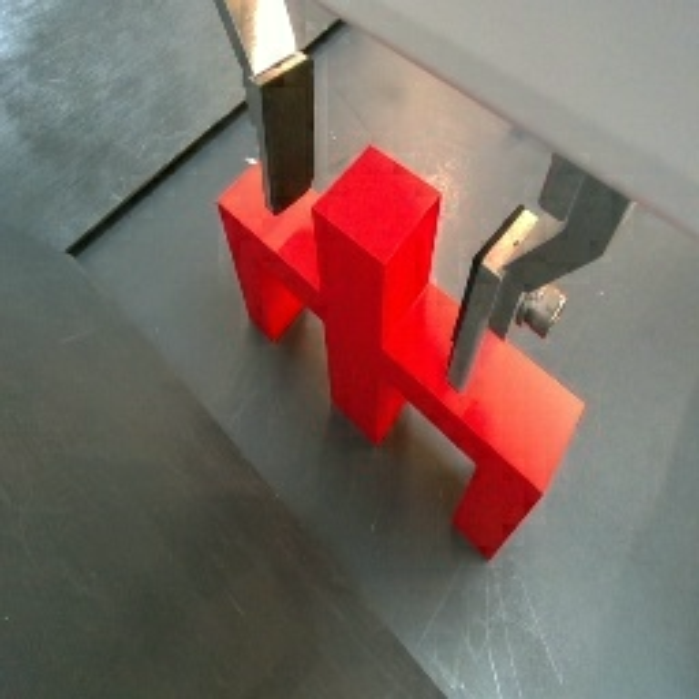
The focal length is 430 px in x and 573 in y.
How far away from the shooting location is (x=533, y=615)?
17.6 centimetres

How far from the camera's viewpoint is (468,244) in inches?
10.32

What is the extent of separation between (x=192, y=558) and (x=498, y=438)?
0.346 feet

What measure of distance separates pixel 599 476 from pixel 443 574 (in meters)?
0.083

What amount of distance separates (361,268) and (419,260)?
0.023m

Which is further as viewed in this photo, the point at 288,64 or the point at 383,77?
the point at 383,77

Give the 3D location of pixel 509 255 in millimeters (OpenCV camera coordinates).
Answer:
(40, -17, 101)

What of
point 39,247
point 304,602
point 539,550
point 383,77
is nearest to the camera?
point 304,602

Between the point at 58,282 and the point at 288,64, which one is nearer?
the point at 288,64

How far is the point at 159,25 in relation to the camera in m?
0.289

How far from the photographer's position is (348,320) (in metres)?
0.160

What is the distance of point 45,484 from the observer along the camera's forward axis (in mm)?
134

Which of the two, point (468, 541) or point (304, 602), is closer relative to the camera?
point (304, 602)

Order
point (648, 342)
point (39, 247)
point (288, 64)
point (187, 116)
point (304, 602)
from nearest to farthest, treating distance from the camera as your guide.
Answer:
1. point (288, 64)
2. point (304, 602)
3. point (648, 342)
4. point (39, 247)
5. point (187, 116)

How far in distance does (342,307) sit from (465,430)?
0.177 feet

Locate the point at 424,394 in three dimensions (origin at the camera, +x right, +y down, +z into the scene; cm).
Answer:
(2.9, 1.1, 15.0)

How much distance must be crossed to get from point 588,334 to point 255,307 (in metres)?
0.181

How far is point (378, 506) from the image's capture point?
0.198 m

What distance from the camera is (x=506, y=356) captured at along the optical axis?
150mm

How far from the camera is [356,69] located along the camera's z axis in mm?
344

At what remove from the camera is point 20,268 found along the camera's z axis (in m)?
0.219

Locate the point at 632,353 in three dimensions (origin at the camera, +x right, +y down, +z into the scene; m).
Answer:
(0.155, 0.000, 0.226)

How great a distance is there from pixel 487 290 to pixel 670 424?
16.7 centimetres
